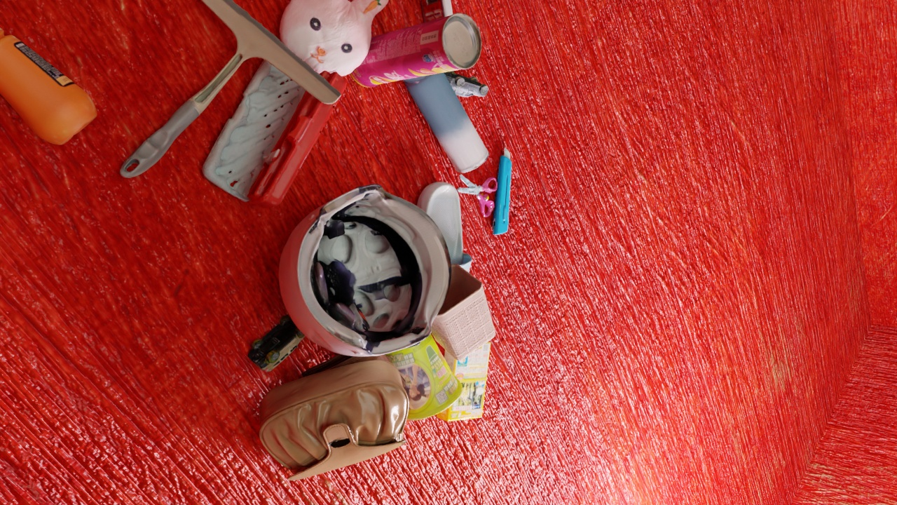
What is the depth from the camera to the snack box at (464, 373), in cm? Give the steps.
Edge pixels: (484, 343), (475, 418)
Real size across the line of sight: about 13.3 cm
Apparent size = sqrt((484 - 475)^2 + (418 - 343)^2) = 76 px
Focal length: about 640 px
Distance = focal length * real size / apparent size = 640 * 13.3 / 76 = 112.0 cm
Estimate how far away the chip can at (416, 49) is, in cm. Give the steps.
Edge pixels: (352, 73), (481, 48)
Real size across the line of sight: about 18.0 cm
Apparent size = sqrt((481 - 352)^2 + (73 - 48)^2) = 131 px
Distance = focal length * real size / apparent size = 640 * 18.0 / 131 = 87.9 cm
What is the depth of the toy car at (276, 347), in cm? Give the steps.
Edge pixels: (254, 363), (296, 327)
Real size across the line of sight: about 7.7 cm
Apparent size = sqrt((296 - 254)^2 + (363 - 327)^2) = 55 px
Distance = focal length * real size / apparent size = 640 * 7.7 / 55 = 89.6 cm
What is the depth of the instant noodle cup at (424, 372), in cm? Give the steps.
Edge pixels: (411, 346), (441, 412)
Real size across the line of sight: about 11.4 cm
Apparent size = sqrt((441 - 411)^2 + (412 - 346)^2) = 72 px
Distance = focal length * real size / apparent size = 640 * 11.4 / 72 = 101.3 cm
